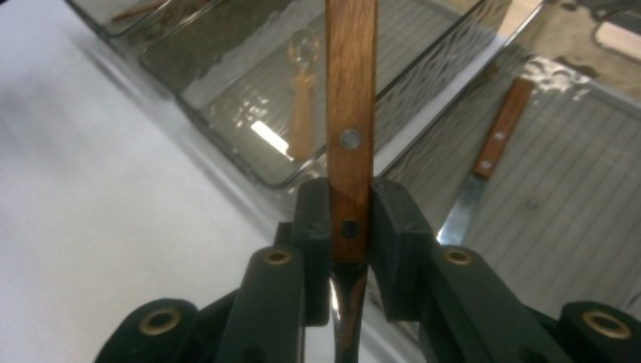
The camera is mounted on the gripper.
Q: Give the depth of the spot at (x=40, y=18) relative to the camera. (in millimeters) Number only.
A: 382
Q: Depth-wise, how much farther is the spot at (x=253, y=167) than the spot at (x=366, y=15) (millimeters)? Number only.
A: 192
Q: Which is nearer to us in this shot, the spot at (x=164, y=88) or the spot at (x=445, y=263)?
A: spot at (x=445, y=263)
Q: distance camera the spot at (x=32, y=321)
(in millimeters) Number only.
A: 238
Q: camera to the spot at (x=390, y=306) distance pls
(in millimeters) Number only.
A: 73
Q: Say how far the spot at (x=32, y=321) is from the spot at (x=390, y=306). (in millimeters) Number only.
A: 289
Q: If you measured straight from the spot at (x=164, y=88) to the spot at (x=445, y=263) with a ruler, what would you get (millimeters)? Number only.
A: 217
